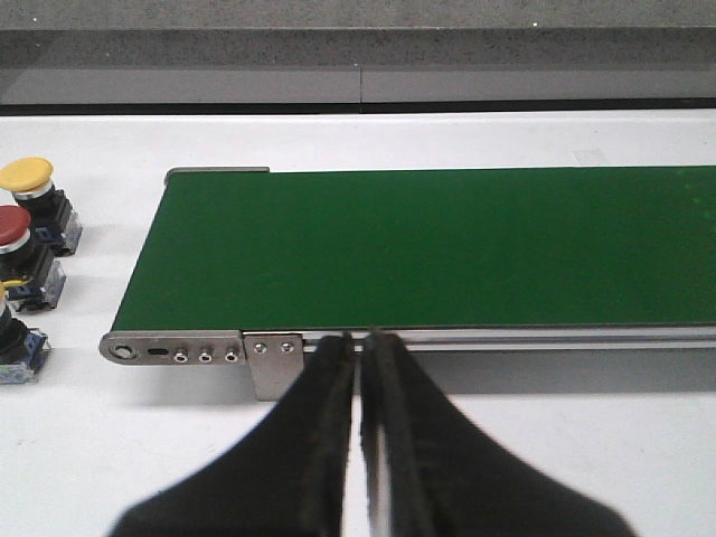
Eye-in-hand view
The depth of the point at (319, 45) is 55.3 centimetres.
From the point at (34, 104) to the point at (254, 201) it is 36.2 centimetres.
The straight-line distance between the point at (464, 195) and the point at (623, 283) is 12.2 centimetres.
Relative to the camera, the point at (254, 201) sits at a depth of 39.9 centimetres.
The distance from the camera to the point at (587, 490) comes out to 31.9 centimetres.
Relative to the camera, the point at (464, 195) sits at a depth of 40.3 centimetres.
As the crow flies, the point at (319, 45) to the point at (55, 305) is 33.8 centimetres.
